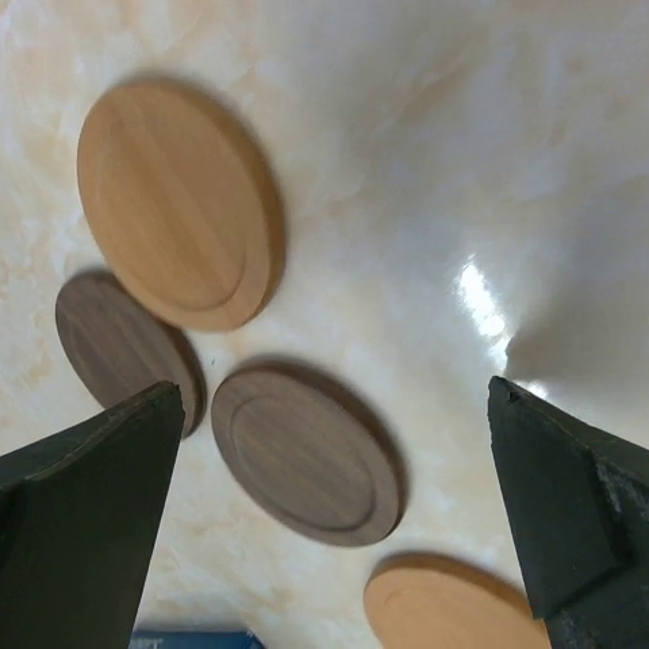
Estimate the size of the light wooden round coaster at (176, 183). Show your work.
True size ≈ 8.6 cm
Edge pixels: (123, 86), (242, 324)
Apparent size = √((242 - 123)² + (324 - 86)²) = 266 px
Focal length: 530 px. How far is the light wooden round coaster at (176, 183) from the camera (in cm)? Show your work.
Depth = focal length × true size / apparent size = 530 × 8.6 / 266 = 17.1 cm
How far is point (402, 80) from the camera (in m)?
0.128
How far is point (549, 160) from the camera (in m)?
0.120
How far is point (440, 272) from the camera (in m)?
0.148
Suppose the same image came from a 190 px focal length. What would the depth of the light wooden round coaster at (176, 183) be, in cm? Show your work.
Depth = focal length × true size / apparent size = 190 × 8.6 / 266 = 6.1 cm
